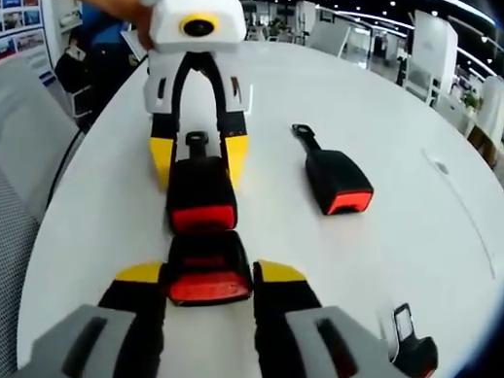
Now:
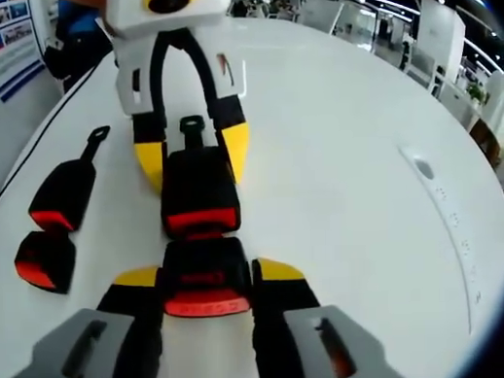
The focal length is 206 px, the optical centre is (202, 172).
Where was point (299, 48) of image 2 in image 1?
[324, 72]
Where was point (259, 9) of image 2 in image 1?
[259, 31]
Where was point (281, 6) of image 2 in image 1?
[281, 28]
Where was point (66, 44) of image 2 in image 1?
[88, 55]
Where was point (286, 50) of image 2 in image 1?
[316, 74]
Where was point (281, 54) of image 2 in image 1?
[315, 79]
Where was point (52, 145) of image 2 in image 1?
[124, 147]
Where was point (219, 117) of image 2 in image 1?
moved
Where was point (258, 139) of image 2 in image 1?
[342, 149]
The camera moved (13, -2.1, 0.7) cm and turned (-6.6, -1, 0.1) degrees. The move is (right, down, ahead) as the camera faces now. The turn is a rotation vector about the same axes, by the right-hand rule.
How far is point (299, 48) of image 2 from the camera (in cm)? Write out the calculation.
Match in image 1: (324, 72)
Lens distortion: too large to triangulate
Estimated depth ≈ 49.9 cm
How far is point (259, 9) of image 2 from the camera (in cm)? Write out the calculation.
Match in image 1: (259, 31)
Lens distortion: too large to triangulate
Estimated depth ≈ 410.1 cm
